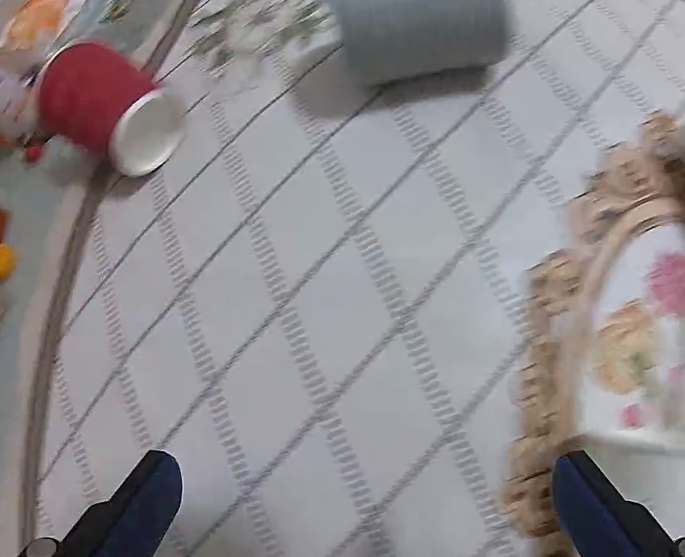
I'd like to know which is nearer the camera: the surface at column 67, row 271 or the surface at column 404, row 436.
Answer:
The surface at column 404, row 436.
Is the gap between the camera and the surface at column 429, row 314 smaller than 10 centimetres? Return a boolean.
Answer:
False
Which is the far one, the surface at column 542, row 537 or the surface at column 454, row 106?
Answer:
The surface at column 454, row 106.
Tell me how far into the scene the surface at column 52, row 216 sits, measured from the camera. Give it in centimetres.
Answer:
34.0 centimetres.
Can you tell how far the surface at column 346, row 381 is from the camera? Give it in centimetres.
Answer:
24.7 centimetres.
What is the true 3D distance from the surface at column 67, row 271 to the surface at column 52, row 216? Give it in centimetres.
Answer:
7.0 centimetres.
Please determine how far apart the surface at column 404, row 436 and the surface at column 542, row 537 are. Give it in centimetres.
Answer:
9.8 centimetres.
